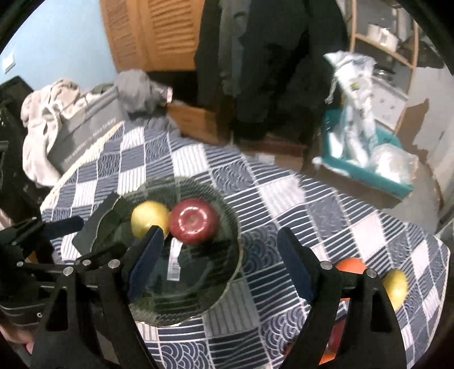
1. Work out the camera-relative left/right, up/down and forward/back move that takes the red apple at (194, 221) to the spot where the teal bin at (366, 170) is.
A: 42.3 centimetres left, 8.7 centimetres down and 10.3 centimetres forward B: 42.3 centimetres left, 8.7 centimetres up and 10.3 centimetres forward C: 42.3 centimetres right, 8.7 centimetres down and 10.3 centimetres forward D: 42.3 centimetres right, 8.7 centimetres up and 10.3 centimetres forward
D
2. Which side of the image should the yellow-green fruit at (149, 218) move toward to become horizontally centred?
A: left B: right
B
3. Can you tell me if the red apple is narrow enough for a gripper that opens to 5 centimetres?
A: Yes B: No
B
